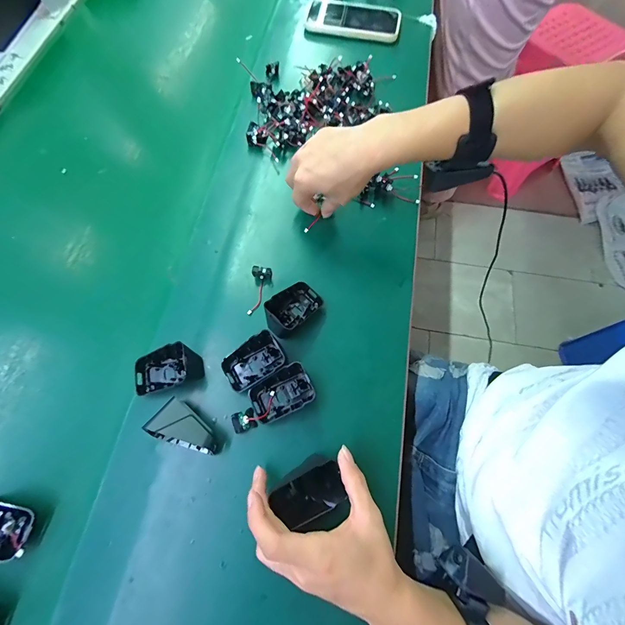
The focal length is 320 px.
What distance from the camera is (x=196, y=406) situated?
360 millimetres

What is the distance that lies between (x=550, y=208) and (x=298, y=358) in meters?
1.419

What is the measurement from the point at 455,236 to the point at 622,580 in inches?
46.82

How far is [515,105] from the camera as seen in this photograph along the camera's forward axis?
298mm

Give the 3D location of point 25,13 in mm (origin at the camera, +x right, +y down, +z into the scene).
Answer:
(-554, -577, 611)

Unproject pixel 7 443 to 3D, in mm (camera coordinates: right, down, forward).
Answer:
(-329, 141, 342)

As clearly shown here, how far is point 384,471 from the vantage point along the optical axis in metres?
0.343

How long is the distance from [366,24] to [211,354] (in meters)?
0.656

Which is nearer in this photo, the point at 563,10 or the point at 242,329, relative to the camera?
the point at 242,329

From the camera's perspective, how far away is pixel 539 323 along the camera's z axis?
115.0 cm

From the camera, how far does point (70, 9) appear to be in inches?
25.02

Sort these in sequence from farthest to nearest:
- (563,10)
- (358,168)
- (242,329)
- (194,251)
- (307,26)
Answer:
1. (563,10)
2. (307,26)
3. (194,251)
4. (242,329)
5. (358,168)

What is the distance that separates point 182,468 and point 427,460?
1.011 ft

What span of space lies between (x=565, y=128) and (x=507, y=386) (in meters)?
0.298

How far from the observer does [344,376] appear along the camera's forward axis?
1.238 feet

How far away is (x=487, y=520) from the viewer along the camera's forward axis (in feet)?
1.170

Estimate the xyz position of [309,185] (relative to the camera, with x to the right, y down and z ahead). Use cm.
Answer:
(-0.3, -14.2, 35.6)

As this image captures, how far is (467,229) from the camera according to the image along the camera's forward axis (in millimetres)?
1227

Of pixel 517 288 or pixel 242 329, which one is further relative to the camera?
pixel 517 288

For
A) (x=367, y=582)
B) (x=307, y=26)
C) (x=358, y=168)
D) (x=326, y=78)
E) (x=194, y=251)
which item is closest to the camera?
(x=367, y=582)

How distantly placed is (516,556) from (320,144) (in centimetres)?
48.8

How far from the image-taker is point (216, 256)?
422mm

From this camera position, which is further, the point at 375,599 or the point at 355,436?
the point at 355,436
